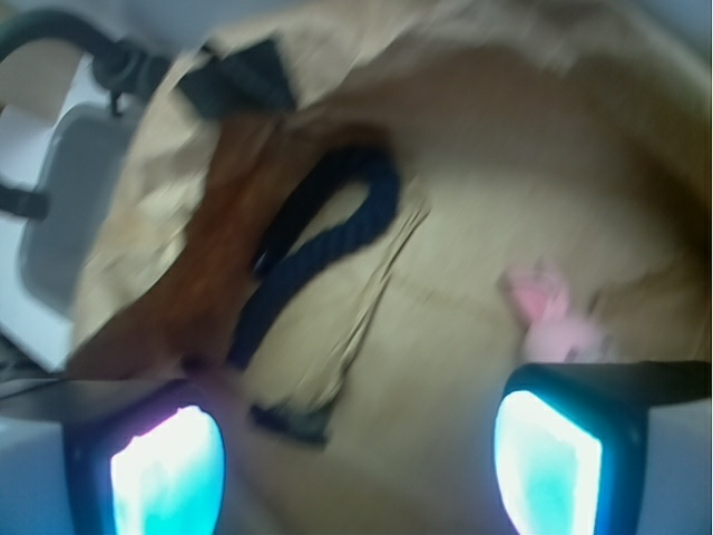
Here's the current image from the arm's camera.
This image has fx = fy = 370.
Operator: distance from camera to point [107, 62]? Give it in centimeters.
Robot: about 23.5 cm
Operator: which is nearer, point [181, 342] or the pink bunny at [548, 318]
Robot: the pink bunny at [548, 318]
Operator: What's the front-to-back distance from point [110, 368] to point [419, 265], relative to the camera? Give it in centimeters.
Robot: about 6.2 cm
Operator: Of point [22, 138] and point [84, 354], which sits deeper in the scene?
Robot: point [22, 138]
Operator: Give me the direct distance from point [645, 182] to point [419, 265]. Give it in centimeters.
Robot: about 11.6 cm
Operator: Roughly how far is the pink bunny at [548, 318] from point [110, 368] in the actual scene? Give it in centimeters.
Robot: about 18.1 cm
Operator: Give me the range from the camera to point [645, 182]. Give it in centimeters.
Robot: about 16.5 cm
